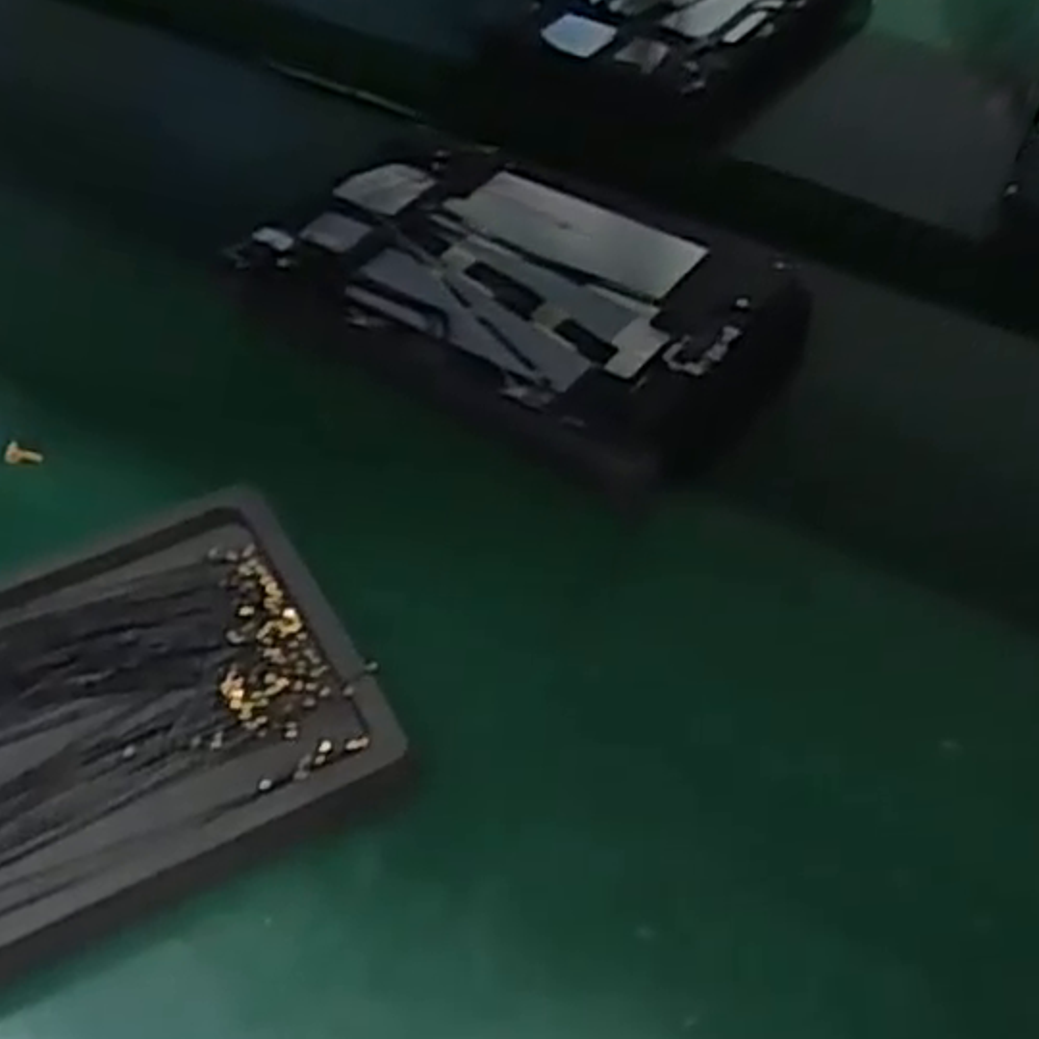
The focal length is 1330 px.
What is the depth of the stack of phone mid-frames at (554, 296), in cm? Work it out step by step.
Opposite edges: (331, 188), (764, 408)
Actual size ≈ 23.5 cm
Size in pixels = √((764 − 331)² + (408 − 188)²) = 486 px
Depth = focal length × actual size ÷ size in pixels = 1330 × 23.5 ÷ 486 = 64.3 cm
